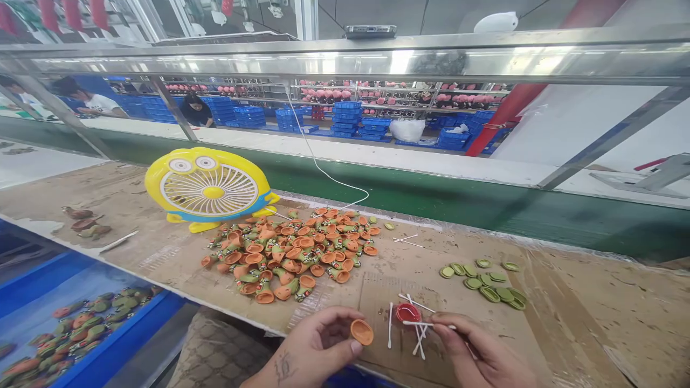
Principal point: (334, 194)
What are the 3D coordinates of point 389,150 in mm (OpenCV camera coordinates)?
(365, -388, 1110)

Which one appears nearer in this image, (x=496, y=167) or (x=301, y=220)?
(x=301, y=220)

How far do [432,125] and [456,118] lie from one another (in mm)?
1078

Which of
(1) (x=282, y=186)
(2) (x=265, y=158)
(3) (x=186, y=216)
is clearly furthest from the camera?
(2) (x=265, y=158)

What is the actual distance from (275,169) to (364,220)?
0.563m

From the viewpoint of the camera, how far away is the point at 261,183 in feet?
1.475

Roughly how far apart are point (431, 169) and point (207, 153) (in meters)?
0.933

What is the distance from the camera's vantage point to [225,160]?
373mm

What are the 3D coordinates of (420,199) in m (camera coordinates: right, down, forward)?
(0.327, 0.022, 0.639)

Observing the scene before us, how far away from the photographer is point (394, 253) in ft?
1.383

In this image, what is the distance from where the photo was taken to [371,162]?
0.932m

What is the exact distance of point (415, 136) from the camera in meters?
3.412

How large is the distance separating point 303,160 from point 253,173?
1.729 feet

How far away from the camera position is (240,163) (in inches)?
15.57

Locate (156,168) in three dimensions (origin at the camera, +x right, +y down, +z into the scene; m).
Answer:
(-0.370, -0.073, 0.351)

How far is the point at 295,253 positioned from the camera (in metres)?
0.359

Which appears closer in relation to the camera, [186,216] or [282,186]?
[186,216]

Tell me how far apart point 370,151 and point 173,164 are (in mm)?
981

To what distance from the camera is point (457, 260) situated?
0.407 meters

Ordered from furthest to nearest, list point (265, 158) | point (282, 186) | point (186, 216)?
1. point (265, 158)
2. point (282, 186)
3. point (186, 216)

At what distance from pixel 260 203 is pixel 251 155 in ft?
2.152

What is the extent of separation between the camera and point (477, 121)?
3.212 metres
